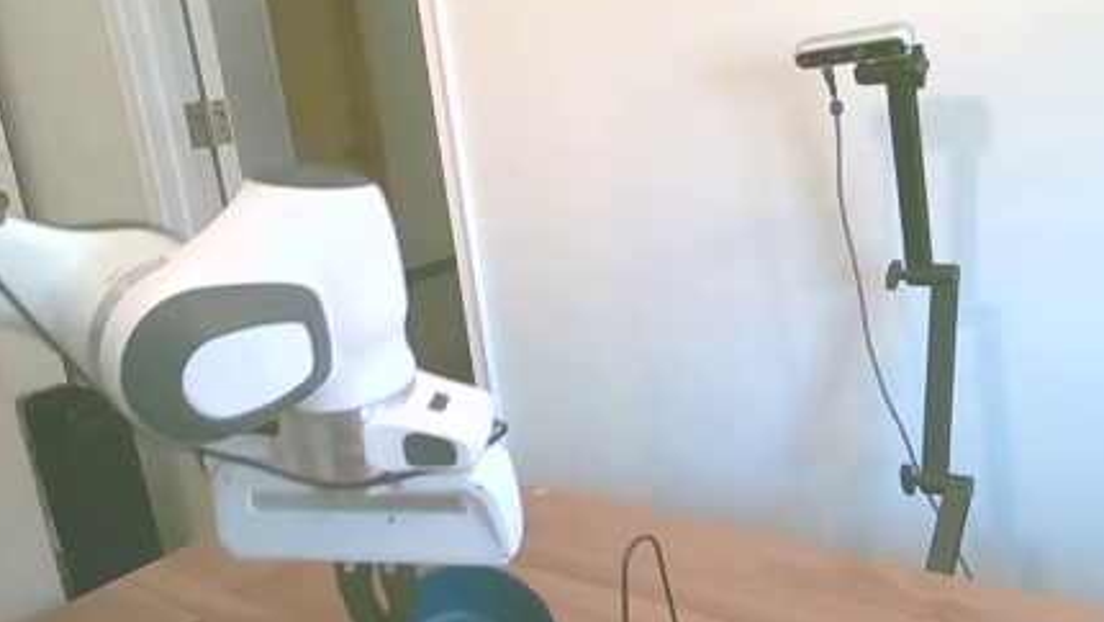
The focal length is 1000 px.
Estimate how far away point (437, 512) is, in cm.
62.7
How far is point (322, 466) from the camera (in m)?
0.59
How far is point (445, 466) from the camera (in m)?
0.59
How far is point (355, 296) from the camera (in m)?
0.56
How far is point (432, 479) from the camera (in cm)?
60.6
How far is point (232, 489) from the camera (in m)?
0.64
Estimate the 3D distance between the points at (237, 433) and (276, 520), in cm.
14.0
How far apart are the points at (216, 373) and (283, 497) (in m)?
0.16
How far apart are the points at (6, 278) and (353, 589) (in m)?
0.29
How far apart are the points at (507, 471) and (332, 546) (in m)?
0.13
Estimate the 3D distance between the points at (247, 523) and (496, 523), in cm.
16.7
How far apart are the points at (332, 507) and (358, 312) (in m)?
0.15
